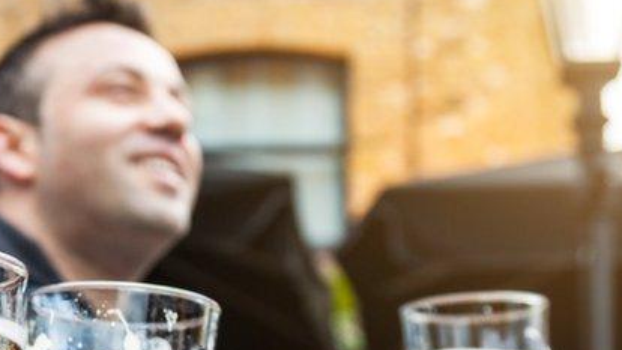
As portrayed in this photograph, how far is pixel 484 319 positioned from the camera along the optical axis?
1.96m

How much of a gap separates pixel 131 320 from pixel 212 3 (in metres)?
9.53

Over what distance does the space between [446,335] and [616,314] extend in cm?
442

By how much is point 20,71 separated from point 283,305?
3.04 meters

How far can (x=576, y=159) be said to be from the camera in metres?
6.00

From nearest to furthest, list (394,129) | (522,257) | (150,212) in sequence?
(150,212), (522,257), (394,129)

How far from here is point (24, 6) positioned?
35.1ft

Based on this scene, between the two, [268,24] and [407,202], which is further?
[268,24]

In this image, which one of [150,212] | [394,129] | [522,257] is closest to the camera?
[150,212]

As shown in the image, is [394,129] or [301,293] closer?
[301,293]

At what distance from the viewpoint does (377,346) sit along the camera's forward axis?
20.6ft

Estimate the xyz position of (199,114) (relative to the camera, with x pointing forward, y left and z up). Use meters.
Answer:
(10.93, 0.91, 0.49)

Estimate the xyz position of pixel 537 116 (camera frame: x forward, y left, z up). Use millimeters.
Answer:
(10263, -1688, 436)

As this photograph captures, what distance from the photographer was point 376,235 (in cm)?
592

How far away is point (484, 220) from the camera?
230 inches

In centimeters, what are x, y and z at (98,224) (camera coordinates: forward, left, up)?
(277, 44, -10)

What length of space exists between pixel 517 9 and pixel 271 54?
1.96 metres

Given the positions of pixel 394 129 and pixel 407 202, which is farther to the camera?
pixel 394 129

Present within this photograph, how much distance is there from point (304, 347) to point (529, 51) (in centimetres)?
476

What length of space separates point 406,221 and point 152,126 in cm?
312

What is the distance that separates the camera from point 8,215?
303 centimetres

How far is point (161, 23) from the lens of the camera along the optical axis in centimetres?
1061

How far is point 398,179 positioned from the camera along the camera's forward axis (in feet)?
33.2
